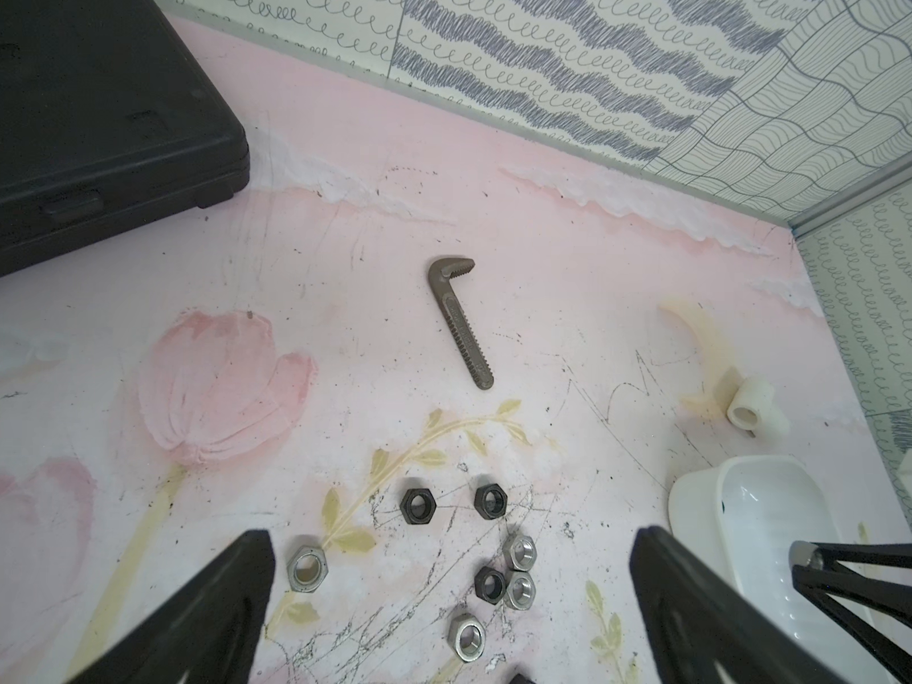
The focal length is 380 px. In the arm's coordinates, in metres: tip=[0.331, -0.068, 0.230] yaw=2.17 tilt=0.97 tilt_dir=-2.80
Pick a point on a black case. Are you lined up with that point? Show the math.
Black case: pixel (78, 134)
Spot straight below the gripper: (346, 541)
Gap right in the picture ≈ -0.216 m
Gap up in the picture ≈ 0.233 m
Picture right, in the arm's axes = (cos(yaw), sin(yaw)) = (cos(2.17), sin(2.17)) = (-0.564, 0.826)
Picture up, in the arm's axes = (-sin(yaw), cos(yaw)) = (-0.826, -0.564)
Move = gap right × picture right + gap up × picture up = -0.216 × (-0.564, 0.826) + 0.233 × (-0.826, -0.564) = (-0.071, -0.310) m
Target = tip + move = (0.331, -0.068) + (-0.071, -0.310) = (0.260, -0.378) m
Distance to move = √((-0.071)² + (-0.310)²) = 0.318 m
Lined up (within 0.02 m)? 0.318 ≥ 0.02, so no
